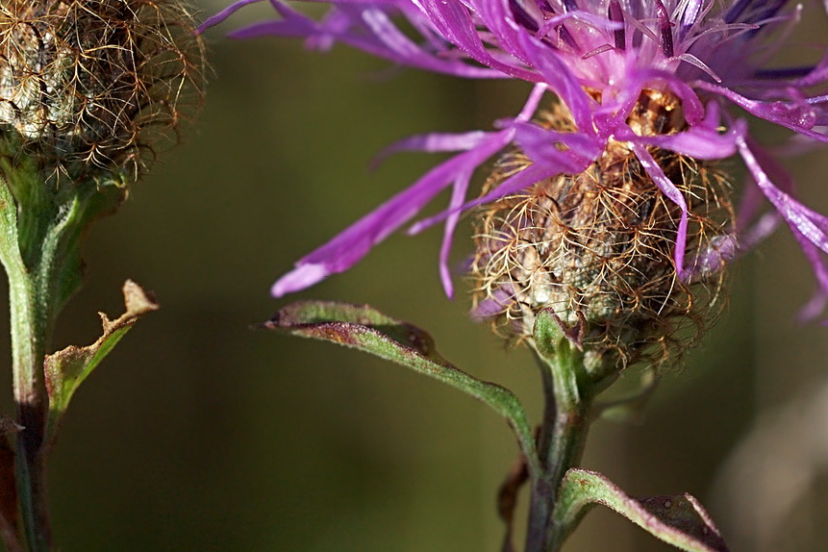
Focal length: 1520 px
1. Tell me the distance from the viewpoint to the green leaf near (398,351). Measure in m. Tell me briefly.
Looking through the camera, the green leaf near (398,351) is about 0.080 metres away.
